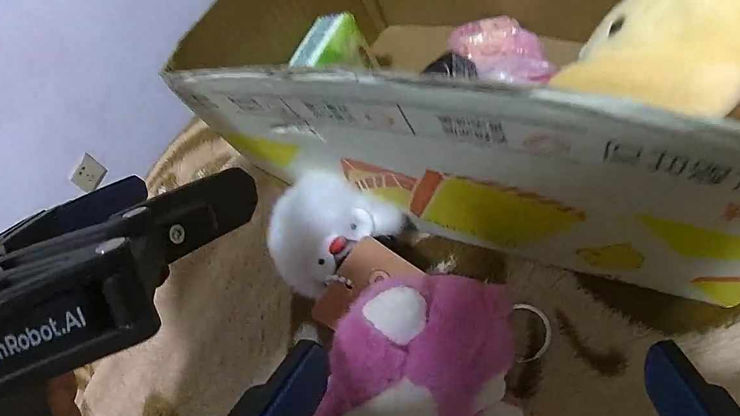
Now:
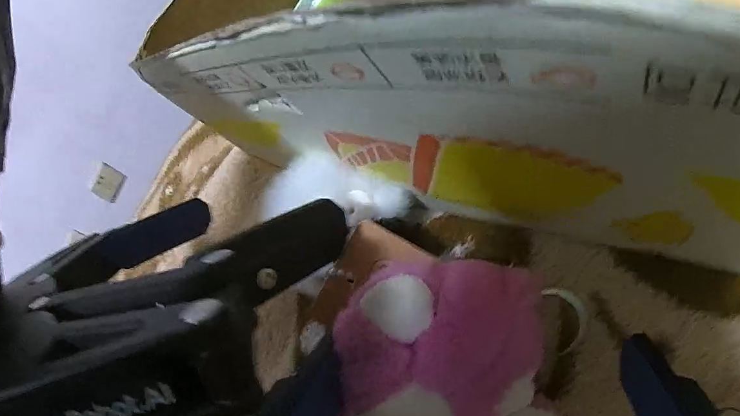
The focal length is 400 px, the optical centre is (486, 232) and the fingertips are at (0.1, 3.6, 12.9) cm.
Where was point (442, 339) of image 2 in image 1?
[432, 342]
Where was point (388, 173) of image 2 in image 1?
[388, 196]
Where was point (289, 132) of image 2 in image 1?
[307, 154]
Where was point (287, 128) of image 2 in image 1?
[306, 151]
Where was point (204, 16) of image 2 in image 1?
[228, 34]
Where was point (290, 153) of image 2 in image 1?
[302, 172]
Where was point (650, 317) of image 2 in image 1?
[606, 332]
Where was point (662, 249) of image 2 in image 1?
[619, 275]
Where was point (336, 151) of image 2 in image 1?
[346, 175]
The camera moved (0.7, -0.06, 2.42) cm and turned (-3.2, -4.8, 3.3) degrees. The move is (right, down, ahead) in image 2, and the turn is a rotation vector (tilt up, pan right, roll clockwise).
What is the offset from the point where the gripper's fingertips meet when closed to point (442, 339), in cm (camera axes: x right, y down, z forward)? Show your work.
In image 1: (432, 342)
Lens distortion: small
Corrected for the turn = (432, 342) rotated by (3.2, 4.8, -3.3) degrees = (472, 320)
Disparity in x = 472 - 442 = 30 px
Pixels from centre = 472 - 486 = -14 px
Depth = (focal length · move right - pixels from centre · move ahead) / disparity = (400 · 0.7 - (-14) · 2.42) / 30 = (280 - (-33.88)) / 30 = 313.88 / 30 = 10.5 cm
Right of the camera = (x - centre x) · depth / focal length = (442 - 486) · 10.5 / 400 = -1.2 cm
Down from the camera = (y - centre y) · depth / focal length = (339 - 232) · 10.5 / 400 = 2.8 cm
Offset = (right, down, depth) - fingertips = (-1.2, 2.8, 10.5) - (0.1, 3.6, 12.9) = (-1.3, -0.8, -2.4) cm
Is that point where the fingertips would close? maybe
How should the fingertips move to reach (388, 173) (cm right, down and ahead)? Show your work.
In image 1: (388, 196)
Lens distortion: small
Corrected for the turn = (388, 196) rotated by (3.2, 4.8, -3.3) degrees = (420, 179)
Disparity in x = 420 - 388 = 32 px
Pixels from centre = 420 - 486 = -66 px
Depth = (focal length · move right - pixels from centre · move ahead) / disparity = (400 · 0.7 - (-66) · 2.42) / 32 = (280 - (-159.72)) / 32 = 439.72 / 32 = 13.7 cm
Right of the camera = (x - centre x) · depth / focal length = (388 - 486) · 13.7 / 400 = -3.4 cm
Down from the camera = (y - centre y) · depth / focal length = (173 - 232) · 13.7 / 400 = -2.0 cm
Offset = (right, down, depth) - fingertips = (-3.4, -2.0, 13.7) - (0.1, 3.6, 12.9) = (-3.5, -5.6, 0.8) cm
Is that point where the fingertips would close? no
